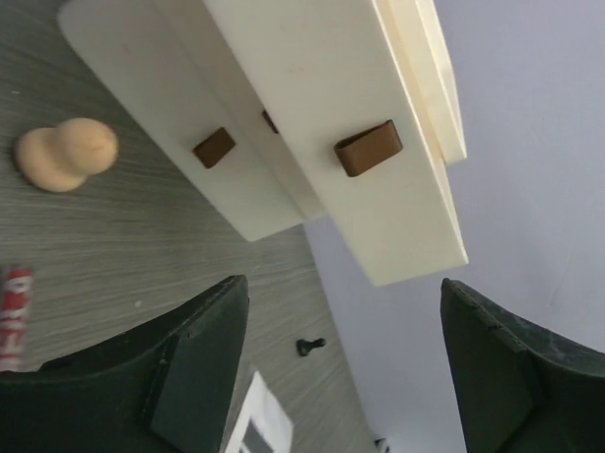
> The small tan knob at (64,153) should sit in the middle of the final image. Adding canvas is not allowed, only trimming: which side, left or right?
right
> Seen from the wrist camera, if the red-and-silver pencil at (7,340) were carried over to a box held by the gripper, which way would the red-and-silver pencil at (7,340) move, left or right?
right
